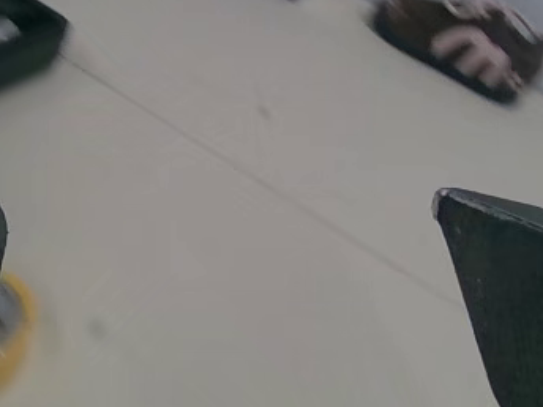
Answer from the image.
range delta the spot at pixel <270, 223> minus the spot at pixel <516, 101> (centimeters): -26.9
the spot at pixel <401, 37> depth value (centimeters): 58.2
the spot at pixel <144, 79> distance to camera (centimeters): 36.9
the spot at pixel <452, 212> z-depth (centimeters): 10.3
